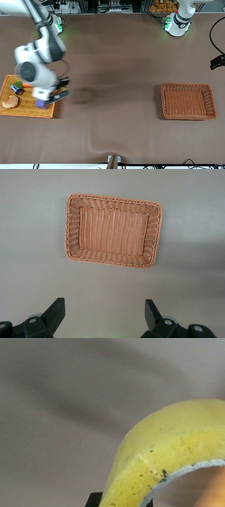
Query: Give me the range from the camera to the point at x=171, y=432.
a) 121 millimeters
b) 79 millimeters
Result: a)
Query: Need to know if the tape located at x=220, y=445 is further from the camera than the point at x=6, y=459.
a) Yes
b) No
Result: b)
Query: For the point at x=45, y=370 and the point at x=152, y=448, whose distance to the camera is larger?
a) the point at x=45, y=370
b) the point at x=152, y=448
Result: a)
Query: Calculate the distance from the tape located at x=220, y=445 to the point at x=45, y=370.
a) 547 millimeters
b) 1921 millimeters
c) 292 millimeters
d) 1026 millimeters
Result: c)
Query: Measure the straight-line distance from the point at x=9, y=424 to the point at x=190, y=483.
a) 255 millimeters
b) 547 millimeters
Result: a)
